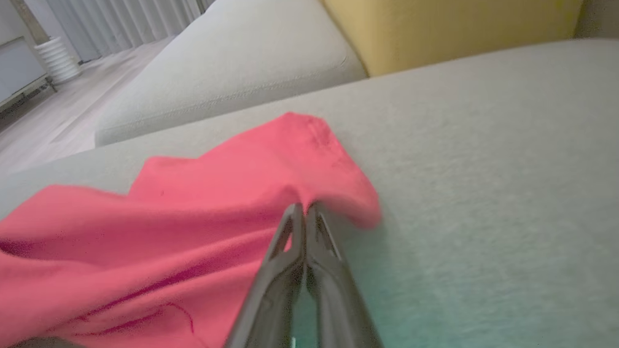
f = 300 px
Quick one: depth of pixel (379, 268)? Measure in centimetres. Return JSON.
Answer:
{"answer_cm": 15.8}
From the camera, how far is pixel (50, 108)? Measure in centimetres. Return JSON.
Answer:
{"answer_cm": 220.5}
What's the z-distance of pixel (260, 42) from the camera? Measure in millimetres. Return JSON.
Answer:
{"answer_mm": 671}
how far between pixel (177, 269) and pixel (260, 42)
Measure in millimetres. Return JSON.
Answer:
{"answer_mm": 627}
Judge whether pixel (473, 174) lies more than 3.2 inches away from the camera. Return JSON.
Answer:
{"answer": true}
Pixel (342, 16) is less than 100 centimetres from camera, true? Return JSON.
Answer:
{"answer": true}
